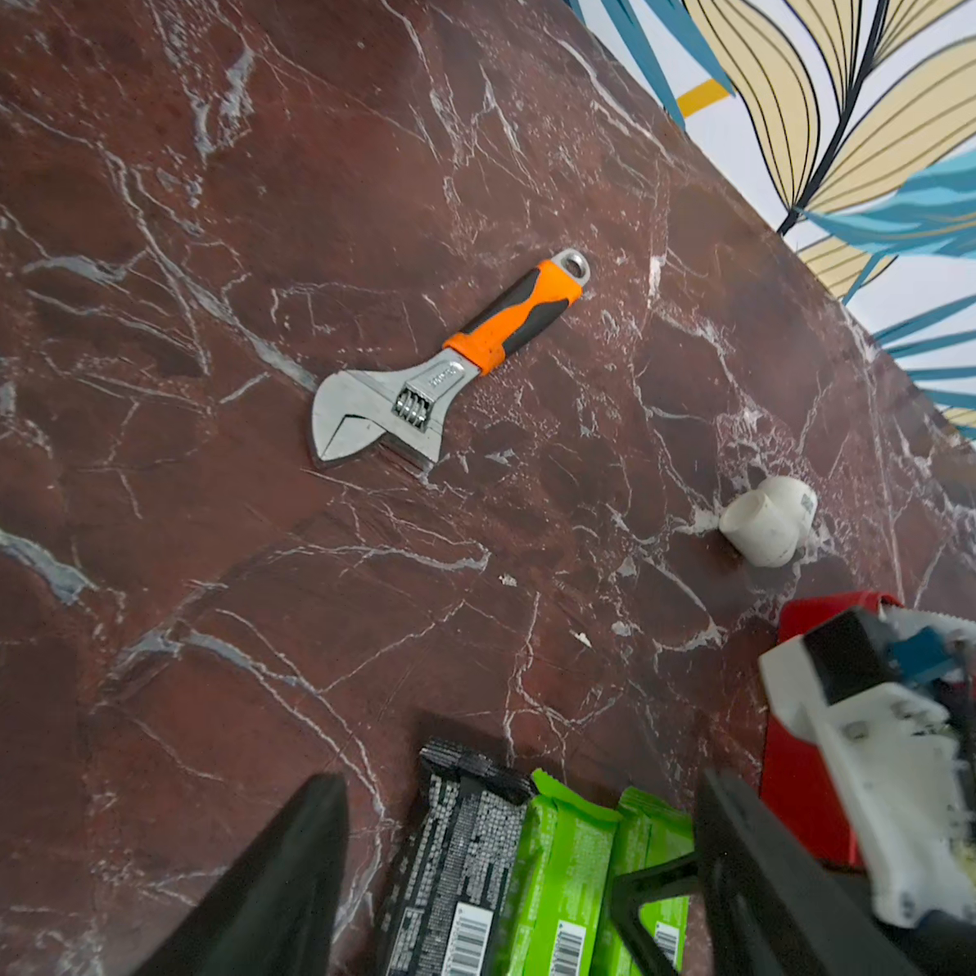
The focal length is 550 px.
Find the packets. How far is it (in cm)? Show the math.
Location: (502, 871)
Endpoints: (399, 854), (509, 882)
Apparent size = √((509 − 399)² + (882 − 854)²) = 114 px
Real size ≈ 4.4 cm
Distance = focal length × real size ÷ apparent size = 550 × 4.4 ÷ 114 = 21.2 cm
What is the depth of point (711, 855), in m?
0.09
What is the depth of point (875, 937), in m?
0.06
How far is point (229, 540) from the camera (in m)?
0.20
